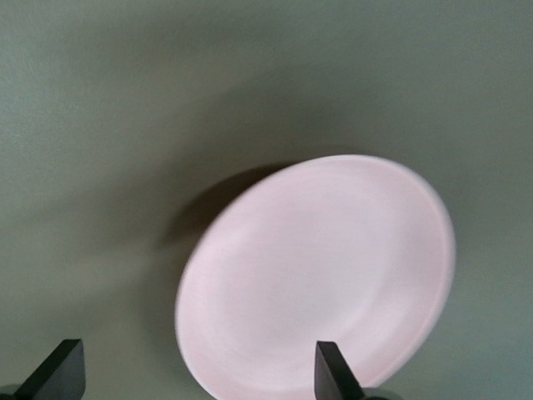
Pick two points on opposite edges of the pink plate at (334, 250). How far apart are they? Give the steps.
Actual size ≈ 19.9 cm
Edge pixels: (179, 345), (450, 223)
Size in pixels = √((450 − 179)² + (345 − 223)²) = 297 px
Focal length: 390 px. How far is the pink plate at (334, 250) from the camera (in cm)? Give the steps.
Depth = focal length × actual size ÷ size in pixels = 390 × 19.9 ÷ 297 = 26.1 cm
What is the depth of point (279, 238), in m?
0.263
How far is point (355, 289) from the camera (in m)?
0.294
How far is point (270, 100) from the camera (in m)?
0.234
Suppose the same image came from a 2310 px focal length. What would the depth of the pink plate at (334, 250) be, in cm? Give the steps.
Depth = focal length × actual size ÷ size in pixels = 2310 × 19.9 ÷ 297 = 154.8 cm
